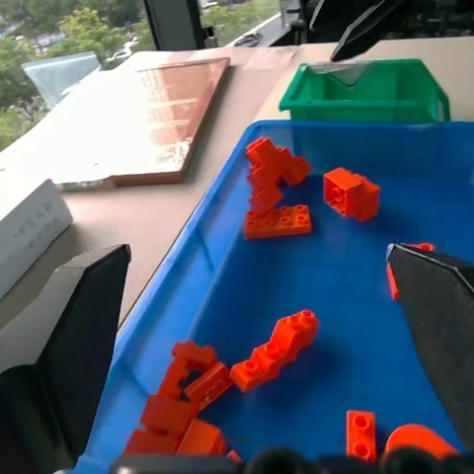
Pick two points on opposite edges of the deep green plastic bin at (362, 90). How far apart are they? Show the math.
Actual size: about 17.5 cm
Edges: (286, 90), (442, 90)
Apparent size = 442 - 286 = 156 px
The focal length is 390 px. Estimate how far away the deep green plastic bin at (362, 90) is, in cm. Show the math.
Distance from the camera = focal length * actual size / apparent size = 390 * 17.5 / 156 = 43.8 cm
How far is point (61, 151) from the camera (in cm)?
52.7
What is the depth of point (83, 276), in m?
0.076
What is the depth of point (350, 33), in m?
0.389
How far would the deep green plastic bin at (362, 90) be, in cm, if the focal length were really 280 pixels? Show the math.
Distance from the camera = focal length * actual size / apparent size = 280 * 17.5 / 156 = 31.4 cm
